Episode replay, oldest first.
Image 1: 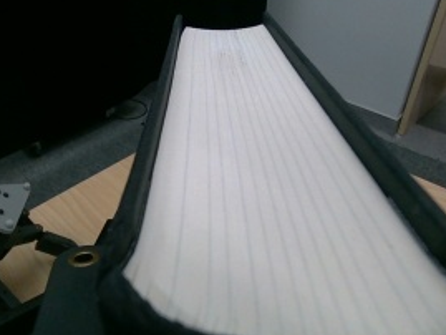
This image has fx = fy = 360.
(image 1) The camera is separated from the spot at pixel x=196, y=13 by 1.6 m.
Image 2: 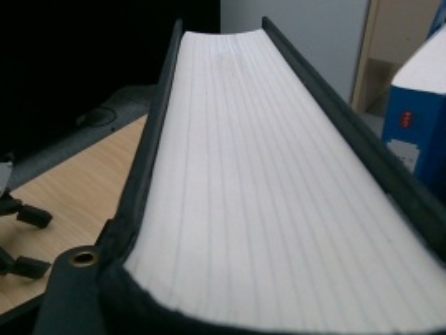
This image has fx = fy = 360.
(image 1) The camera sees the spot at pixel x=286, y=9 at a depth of 1.6 m.
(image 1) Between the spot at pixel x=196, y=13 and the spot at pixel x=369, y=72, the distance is 0.8 m.
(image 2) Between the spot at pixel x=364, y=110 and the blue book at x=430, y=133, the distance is 1.7 m.
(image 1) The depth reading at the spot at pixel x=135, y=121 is 1.8 m.
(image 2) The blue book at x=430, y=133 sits 0.2 m from the camera.
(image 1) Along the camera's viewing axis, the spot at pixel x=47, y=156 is 1.6 m out.
